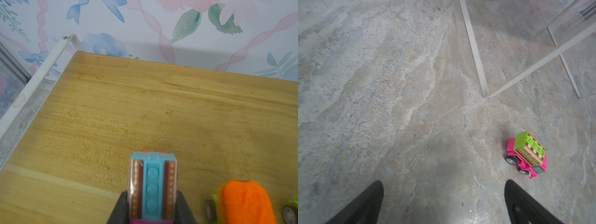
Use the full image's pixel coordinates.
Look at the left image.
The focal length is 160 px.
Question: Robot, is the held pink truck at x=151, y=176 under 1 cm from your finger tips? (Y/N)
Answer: N

